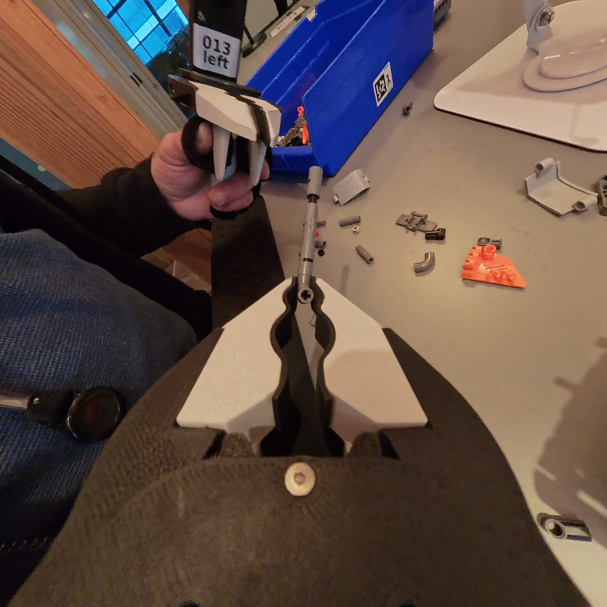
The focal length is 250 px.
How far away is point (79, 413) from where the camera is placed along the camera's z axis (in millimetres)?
164

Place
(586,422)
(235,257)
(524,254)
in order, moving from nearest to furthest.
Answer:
1. (586,422)
2. (524,254)
3. (235,257)

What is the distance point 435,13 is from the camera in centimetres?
38.9

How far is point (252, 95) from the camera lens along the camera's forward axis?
0.756 ft

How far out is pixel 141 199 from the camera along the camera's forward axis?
11.97 inches

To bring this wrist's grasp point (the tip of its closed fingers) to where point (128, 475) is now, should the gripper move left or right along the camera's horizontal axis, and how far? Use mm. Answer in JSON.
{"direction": "left", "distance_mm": 37}

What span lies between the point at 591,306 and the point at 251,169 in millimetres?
260

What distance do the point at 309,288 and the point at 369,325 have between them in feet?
0.145

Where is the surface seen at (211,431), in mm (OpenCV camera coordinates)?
(-22, 31, 61)

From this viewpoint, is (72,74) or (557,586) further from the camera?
(72,74)

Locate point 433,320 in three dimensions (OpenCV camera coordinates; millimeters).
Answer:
(100, 13, 197)

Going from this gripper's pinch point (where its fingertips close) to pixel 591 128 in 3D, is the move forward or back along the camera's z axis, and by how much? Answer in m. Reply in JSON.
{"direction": "forward", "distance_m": 0.052}

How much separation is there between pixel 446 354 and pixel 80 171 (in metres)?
0.754

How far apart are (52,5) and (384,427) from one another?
5.521 meters

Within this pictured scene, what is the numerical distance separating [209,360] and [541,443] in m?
0.179

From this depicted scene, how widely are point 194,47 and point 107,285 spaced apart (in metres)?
0.229

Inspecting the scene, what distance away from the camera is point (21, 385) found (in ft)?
0.510

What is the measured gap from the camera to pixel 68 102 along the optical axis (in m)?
0.463

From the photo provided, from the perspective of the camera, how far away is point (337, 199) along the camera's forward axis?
0.312 metres

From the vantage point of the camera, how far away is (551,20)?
0.853ft

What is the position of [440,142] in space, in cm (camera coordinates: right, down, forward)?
(15.2, -17.9, 28.3)

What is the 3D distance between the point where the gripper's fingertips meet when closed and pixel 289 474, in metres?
0.113

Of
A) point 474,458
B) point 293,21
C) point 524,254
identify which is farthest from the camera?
point 293,21

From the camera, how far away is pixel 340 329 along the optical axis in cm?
9.4

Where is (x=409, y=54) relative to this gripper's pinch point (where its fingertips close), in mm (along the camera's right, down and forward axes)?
(145, -328, 198)

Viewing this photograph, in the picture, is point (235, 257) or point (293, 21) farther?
point (293, 21)

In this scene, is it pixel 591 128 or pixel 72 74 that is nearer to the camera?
pixel 591 128
